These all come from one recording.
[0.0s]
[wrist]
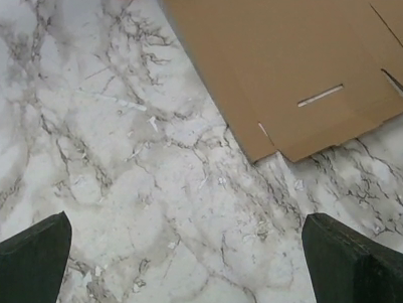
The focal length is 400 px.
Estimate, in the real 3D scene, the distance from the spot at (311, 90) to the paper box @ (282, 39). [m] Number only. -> 0.073
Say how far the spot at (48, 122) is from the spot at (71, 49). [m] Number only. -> 0.103
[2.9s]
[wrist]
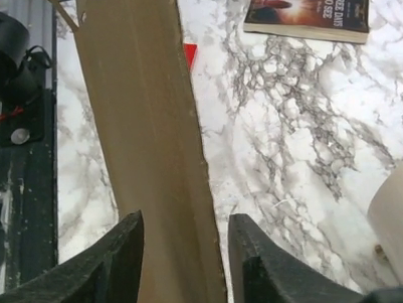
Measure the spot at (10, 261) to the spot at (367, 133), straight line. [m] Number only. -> 0.526
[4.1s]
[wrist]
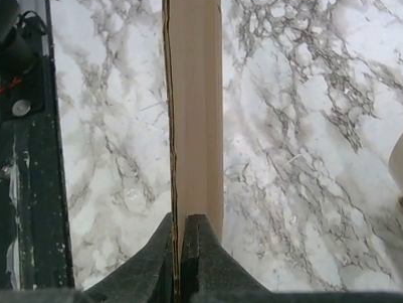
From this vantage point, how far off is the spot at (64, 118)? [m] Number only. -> 0.589
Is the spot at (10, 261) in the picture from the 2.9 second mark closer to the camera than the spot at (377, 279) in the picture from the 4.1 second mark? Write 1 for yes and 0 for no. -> 0
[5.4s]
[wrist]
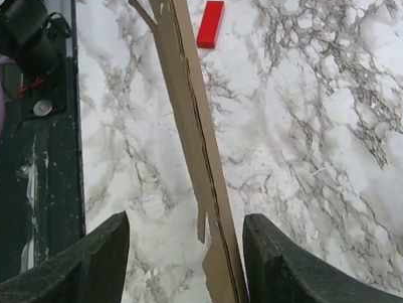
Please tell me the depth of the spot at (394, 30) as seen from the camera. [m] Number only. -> 0.567
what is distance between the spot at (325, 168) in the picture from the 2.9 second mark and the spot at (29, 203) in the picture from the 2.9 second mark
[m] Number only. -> 0.420
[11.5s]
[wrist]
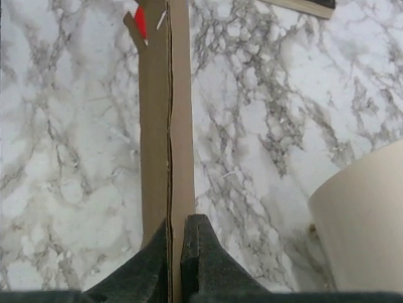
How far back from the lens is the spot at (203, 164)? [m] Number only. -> 0.548
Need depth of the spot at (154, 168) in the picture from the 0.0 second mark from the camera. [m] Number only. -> 0.378
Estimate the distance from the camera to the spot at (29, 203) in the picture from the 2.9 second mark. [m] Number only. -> 0.560
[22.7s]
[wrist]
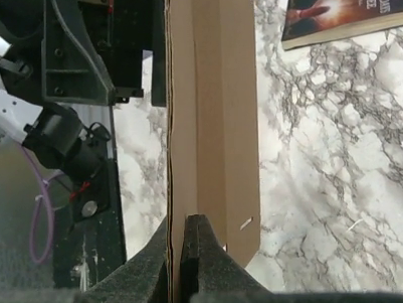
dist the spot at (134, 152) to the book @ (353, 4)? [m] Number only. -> 0.436
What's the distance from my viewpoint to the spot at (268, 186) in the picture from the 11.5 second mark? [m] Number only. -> 0.543
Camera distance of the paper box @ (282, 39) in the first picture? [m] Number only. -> 0.432
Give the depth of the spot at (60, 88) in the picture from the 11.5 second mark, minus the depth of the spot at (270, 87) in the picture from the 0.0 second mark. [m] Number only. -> 0.174
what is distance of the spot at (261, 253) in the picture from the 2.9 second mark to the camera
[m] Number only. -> 0.100
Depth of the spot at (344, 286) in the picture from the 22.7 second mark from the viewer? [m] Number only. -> 0.412
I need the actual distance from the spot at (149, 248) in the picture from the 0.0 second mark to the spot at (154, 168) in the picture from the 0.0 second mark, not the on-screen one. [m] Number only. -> 0.077
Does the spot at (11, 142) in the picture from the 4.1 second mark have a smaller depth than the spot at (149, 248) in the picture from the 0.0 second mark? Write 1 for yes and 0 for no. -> 0
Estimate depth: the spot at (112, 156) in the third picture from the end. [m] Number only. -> 0.548
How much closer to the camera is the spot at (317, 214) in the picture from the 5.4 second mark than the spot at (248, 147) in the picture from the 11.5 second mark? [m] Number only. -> 0.104
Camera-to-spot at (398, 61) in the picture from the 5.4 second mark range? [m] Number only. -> 0.541
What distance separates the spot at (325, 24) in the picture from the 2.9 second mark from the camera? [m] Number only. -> 0.688
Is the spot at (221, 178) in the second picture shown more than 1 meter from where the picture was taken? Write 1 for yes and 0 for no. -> 0
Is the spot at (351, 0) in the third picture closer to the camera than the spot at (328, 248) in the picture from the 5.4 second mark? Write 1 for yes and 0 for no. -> 0
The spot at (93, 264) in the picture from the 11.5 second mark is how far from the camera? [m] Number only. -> 0.482
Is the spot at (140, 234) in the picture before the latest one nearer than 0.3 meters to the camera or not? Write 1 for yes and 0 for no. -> 0
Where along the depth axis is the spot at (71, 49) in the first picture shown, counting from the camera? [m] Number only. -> 0.474
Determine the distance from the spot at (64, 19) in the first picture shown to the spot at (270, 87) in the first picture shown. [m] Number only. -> 0.278
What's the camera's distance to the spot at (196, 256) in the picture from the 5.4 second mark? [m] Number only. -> 0.462
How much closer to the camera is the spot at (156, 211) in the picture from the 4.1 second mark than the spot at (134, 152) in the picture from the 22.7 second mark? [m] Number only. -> 0.193
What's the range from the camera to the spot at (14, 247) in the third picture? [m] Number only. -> 0.506
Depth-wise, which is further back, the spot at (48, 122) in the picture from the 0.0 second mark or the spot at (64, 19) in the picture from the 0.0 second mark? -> spot at (64, 19) in the picture from the 0.0 second mark
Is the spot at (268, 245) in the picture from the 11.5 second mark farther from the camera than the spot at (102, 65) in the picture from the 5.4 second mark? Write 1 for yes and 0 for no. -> 0
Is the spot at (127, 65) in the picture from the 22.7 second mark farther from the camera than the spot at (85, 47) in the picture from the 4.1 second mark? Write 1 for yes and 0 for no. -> 0
